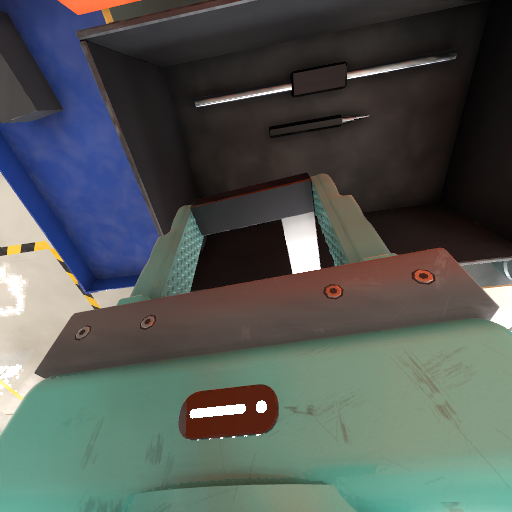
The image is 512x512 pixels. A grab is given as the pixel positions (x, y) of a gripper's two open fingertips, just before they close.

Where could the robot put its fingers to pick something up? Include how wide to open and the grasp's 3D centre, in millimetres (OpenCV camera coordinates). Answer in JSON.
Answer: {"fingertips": [[317, 105], [318, 141]], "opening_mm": 36, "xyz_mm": [70, -148, 272]}

